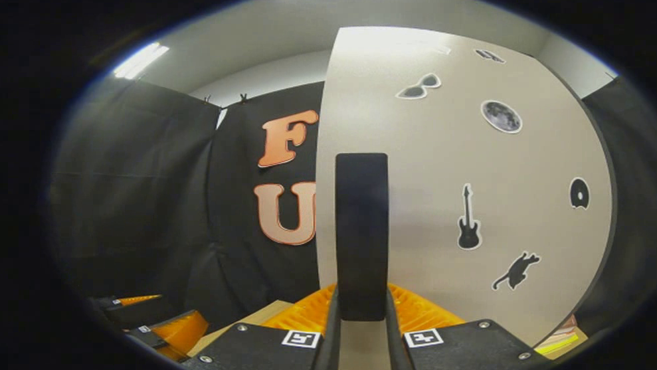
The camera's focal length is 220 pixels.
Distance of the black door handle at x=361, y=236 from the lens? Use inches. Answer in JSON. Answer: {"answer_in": 4.8}
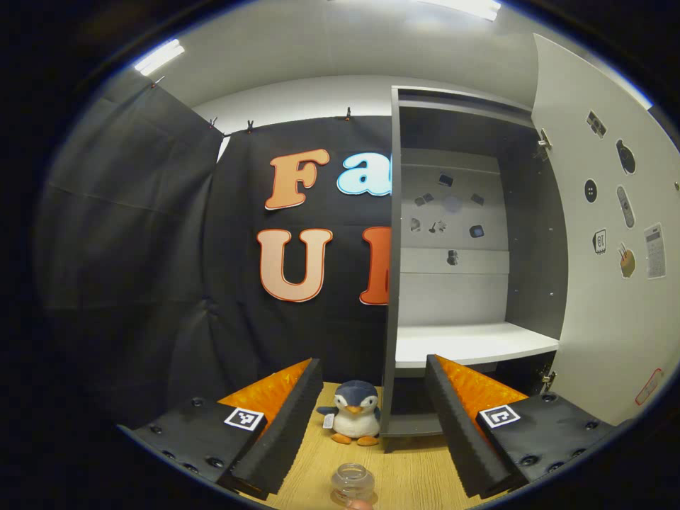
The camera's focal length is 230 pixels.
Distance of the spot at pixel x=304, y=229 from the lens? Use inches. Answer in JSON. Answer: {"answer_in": 33.2}
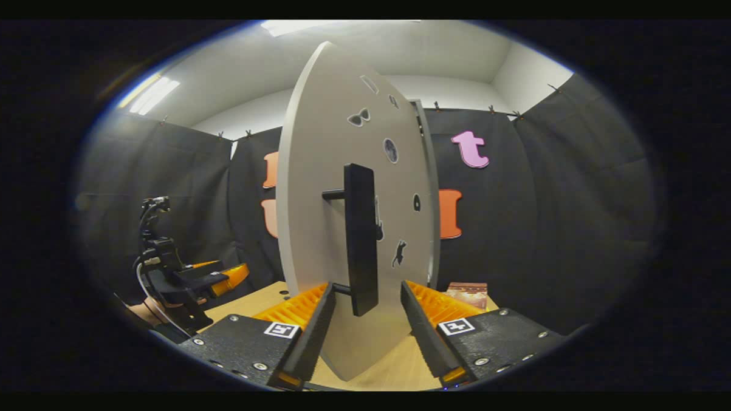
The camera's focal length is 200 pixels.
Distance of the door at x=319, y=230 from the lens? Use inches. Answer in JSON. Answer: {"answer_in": 5.2}
